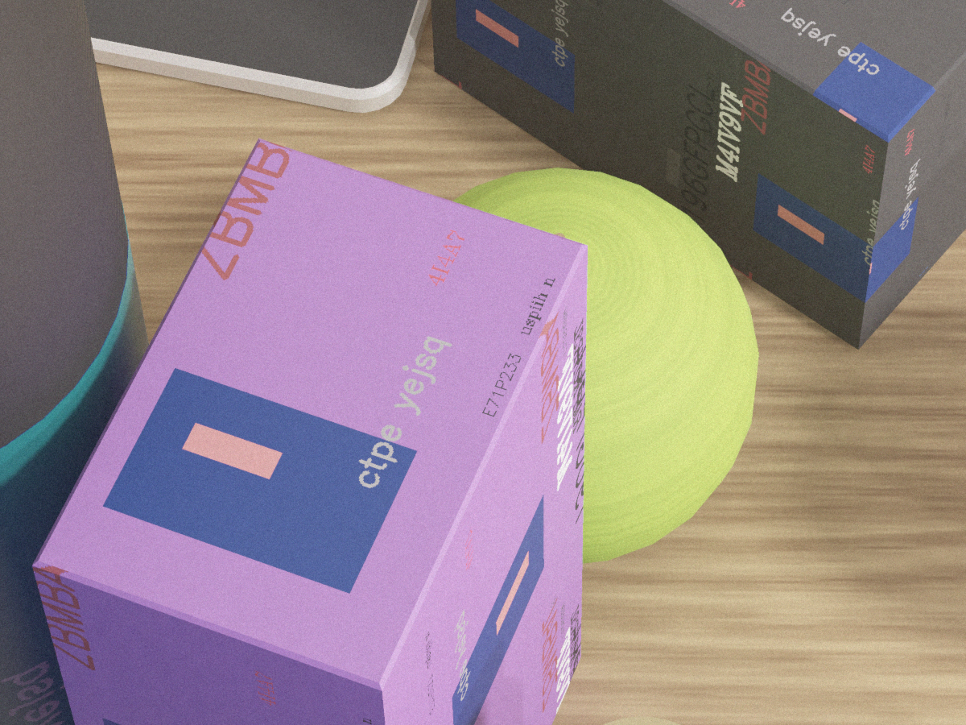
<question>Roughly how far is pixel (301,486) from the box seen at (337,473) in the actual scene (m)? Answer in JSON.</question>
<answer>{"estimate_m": 0.006}</answer>
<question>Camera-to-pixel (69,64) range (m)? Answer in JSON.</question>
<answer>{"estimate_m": 0.521}</answer>
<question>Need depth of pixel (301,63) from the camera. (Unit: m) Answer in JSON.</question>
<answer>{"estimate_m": 0.788}</answer>
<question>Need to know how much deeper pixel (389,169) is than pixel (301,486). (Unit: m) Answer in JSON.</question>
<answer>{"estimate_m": 0.222}</answer>
